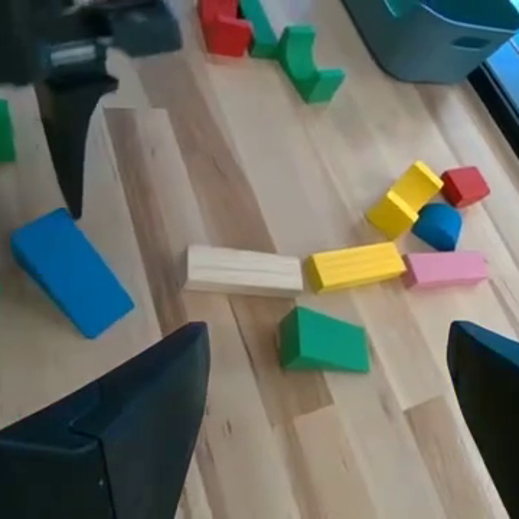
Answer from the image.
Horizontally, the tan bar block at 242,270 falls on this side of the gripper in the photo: left
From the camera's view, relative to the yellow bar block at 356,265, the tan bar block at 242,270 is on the left.
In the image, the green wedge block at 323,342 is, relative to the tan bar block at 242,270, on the right.
